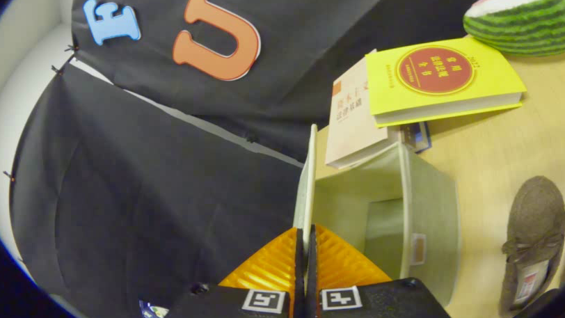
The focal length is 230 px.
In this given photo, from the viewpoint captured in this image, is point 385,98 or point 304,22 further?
point 304,22

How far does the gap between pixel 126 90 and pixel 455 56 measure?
1.351 metres

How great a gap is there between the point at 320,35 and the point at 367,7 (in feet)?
0.530

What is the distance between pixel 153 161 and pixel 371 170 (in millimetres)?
909

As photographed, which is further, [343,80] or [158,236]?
[158,236]

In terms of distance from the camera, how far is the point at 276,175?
101.3 centimetres

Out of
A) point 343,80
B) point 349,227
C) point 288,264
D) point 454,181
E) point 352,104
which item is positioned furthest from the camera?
point 343,80

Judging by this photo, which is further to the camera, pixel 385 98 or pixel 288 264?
pixel 385 98

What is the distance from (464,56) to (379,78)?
0.174m

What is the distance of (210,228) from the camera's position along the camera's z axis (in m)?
0.905

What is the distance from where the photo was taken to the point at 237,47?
0.631 m

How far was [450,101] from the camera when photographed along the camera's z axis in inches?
9.76

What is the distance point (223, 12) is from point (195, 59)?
0.812ft

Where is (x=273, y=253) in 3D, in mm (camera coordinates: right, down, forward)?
(-5, 57, 111)

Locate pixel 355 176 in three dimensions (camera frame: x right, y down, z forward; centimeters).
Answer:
(10.7, 3.1, 32.3)

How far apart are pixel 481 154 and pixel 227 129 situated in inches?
38.74

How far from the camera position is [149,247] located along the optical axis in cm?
78.1

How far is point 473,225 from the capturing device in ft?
0.744

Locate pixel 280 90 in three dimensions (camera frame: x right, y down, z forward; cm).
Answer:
(-0.8, -26.8, 75.2)

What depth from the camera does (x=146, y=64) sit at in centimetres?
77.7

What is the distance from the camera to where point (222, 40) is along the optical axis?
0.617 meters

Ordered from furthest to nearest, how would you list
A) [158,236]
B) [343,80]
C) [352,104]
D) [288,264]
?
1. [158,236]
2. [343,80]
3. [352,104]
4. [288,264]

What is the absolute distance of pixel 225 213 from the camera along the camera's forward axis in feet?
3.067
